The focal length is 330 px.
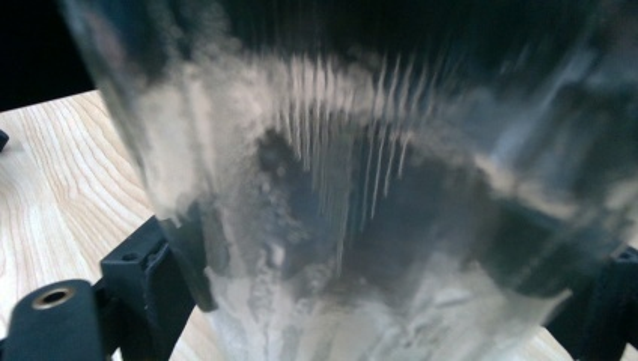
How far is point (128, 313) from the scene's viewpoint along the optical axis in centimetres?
6.2

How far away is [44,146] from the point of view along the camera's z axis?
0.35 meters

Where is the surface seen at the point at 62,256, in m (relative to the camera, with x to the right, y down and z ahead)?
(-0.198, 0.059, 0.251)

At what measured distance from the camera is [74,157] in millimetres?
342

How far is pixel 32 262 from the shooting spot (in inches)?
9.70

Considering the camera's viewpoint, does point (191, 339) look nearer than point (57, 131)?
Yes

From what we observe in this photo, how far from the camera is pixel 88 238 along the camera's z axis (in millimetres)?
266

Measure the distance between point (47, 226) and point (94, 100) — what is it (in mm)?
224

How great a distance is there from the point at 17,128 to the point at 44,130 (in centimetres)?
3.0

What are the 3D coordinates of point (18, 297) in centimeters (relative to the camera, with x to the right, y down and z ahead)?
(-20.8, 8.1, 22.5)

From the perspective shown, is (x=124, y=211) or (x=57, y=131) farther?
(x=57, y=131)

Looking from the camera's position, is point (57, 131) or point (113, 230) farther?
point (57, 131)

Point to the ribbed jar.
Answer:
(361, 172)

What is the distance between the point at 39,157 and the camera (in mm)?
339

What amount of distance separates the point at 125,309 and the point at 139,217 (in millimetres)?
254

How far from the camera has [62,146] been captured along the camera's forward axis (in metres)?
0.35

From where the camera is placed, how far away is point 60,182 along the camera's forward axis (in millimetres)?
312

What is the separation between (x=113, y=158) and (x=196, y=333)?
22.5 cm
